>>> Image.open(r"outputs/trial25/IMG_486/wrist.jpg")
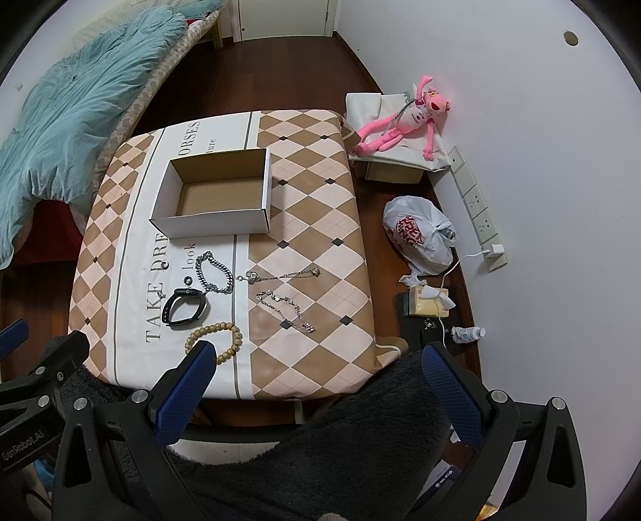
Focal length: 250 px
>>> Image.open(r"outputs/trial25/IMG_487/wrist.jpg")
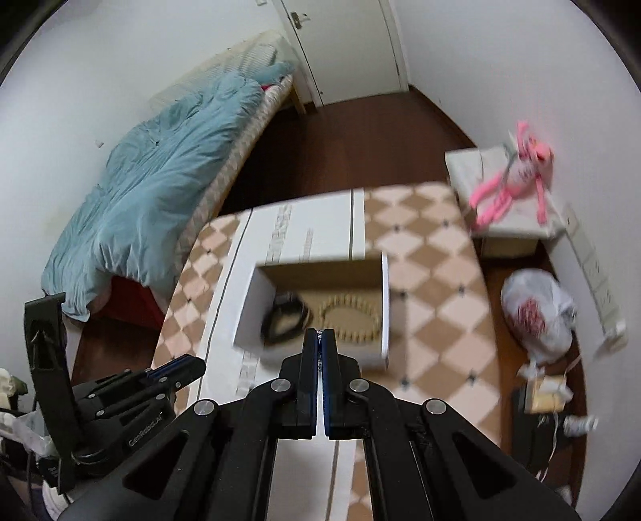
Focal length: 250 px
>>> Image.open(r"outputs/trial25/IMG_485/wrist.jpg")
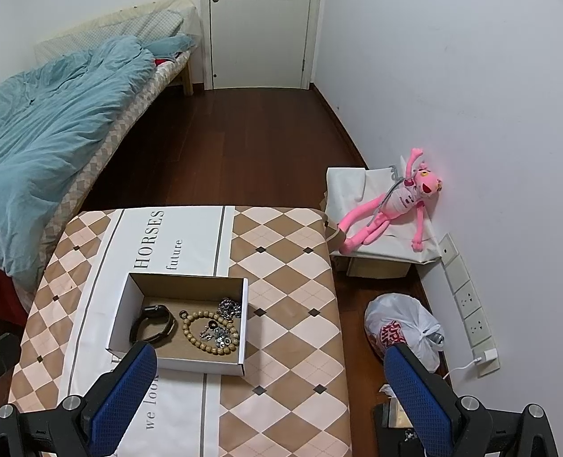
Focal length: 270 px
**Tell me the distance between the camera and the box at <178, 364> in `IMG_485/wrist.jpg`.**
~11.6in

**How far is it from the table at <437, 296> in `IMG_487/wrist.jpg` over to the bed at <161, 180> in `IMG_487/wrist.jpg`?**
~27.1in

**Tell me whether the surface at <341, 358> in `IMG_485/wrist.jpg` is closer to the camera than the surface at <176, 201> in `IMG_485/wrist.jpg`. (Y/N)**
Y

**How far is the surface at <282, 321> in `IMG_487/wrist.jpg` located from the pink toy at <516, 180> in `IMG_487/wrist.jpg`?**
~31.8in

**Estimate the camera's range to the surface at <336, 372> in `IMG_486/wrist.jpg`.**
~12.7in

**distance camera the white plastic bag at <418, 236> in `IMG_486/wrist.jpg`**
~27.6in

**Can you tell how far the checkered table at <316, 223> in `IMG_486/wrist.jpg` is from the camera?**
~15.3in

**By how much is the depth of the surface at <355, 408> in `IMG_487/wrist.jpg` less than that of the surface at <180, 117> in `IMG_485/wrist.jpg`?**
68.1in

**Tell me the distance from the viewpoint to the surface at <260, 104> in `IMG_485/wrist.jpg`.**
~78.7in

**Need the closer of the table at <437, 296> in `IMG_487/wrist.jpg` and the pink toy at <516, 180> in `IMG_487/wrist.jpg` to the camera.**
The table

